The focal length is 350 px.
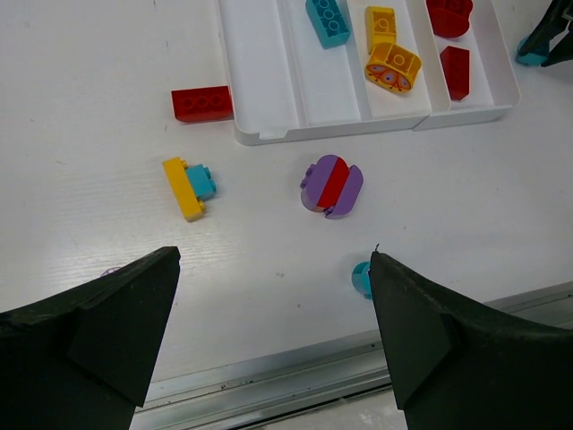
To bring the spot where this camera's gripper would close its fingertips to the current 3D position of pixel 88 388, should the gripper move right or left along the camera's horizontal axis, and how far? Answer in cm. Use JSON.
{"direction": "left", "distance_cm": 4.2}

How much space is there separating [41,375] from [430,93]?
49.5cm

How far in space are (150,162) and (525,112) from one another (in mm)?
504

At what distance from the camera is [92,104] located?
39.1 centimetres

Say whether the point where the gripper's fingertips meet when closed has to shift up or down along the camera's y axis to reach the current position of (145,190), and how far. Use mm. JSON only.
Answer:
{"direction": "up", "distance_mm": 47}

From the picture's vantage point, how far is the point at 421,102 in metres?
0.458

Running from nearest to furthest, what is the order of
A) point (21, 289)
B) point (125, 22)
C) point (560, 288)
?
point (21, 289), point (125, 22), point (560, 288)

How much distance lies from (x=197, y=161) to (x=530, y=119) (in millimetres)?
458

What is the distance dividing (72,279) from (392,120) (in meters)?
0.395

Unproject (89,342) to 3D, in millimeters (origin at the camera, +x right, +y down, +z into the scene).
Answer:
(-47, 30, 84)

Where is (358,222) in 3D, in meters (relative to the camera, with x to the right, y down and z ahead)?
(0.086, 0.005, 0.422)

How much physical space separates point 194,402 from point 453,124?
455mm

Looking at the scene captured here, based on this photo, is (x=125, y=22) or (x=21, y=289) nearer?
(x=21, y=289)

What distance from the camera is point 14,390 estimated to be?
6.3cm

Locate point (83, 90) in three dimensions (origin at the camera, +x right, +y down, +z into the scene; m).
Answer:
(-0.228, -0.144, 0.392)

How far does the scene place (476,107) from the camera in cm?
42.7

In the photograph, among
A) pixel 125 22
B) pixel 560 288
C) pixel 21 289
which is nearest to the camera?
pixel 21 289

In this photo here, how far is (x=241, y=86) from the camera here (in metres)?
0.421

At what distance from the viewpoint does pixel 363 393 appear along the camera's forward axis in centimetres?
40.0

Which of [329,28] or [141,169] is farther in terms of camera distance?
[329,28]

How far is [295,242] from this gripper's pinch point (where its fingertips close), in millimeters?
257

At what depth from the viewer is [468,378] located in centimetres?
6.8

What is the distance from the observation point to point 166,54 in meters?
0.414

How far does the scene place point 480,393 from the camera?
0.215 ft

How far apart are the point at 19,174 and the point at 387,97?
17.09 inches

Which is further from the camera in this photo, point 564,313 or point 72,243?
point 564,313

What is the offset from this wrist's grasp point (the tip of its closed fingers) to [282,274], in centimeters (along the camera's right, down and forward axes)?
(0.2, 4.7, 24.8)
